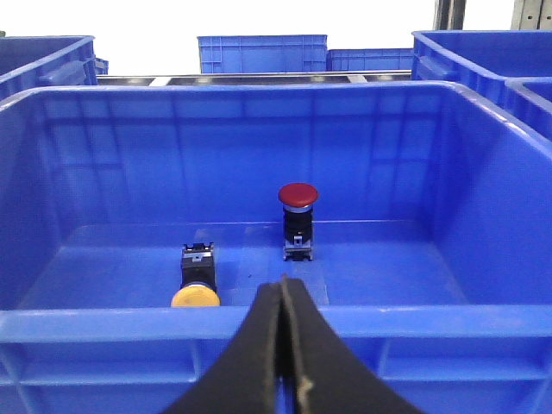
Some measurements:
farther of pixel [214, 175] and pixel [393, 65] ... pixel [393, 65]
camera-to-pixel [229, 134] distance ... 42.0 cm
greater camera distance (pixel [78, 199], pixel [7, 57]) ... pixel [7, 57]
distance from camera to pixel [89, 210] ... 46.4 cm
pixel [346, 148] depth ... 42.5 cm
line length pixel [214, 175] to pixel [393, 65] ... 96.6 cm
